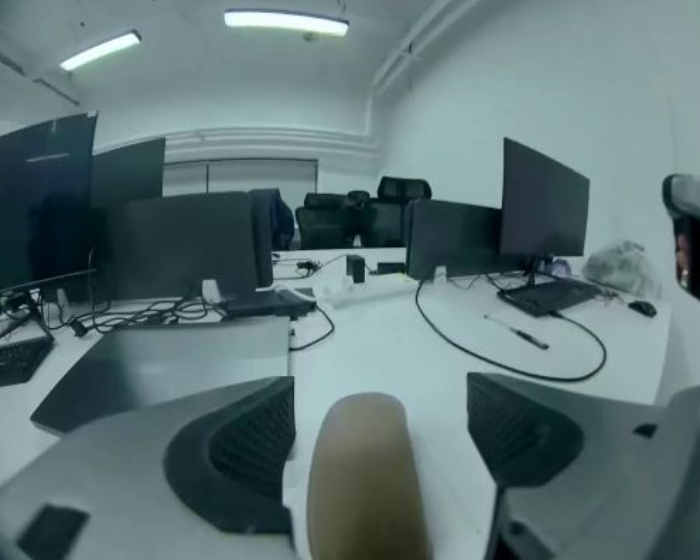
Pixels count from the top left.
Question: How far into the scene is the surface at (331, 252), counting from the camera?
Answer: 42in

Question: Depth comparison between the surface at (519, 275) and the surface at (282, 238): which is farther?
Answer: The surface at (282, 238)

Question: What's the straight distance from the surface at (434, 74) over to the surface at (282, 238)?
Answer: 93in

